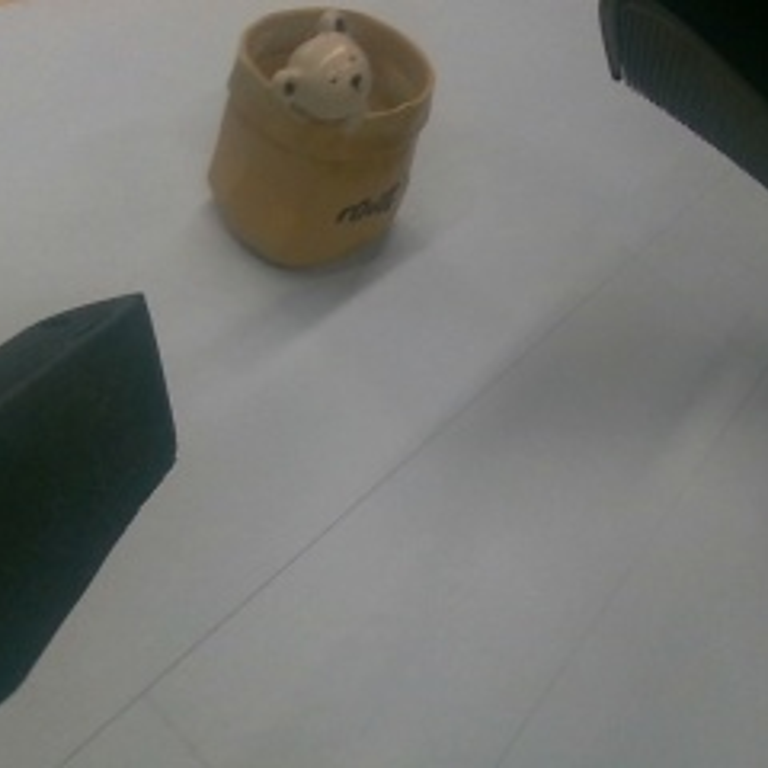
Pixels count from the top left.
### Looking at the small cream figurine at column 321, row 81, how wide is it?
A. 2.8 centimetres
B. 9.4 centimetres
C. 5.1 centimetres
A.

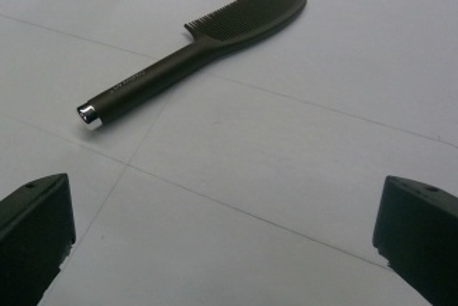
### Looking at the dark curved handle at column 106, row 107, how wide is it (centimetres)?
1.7 centimetres

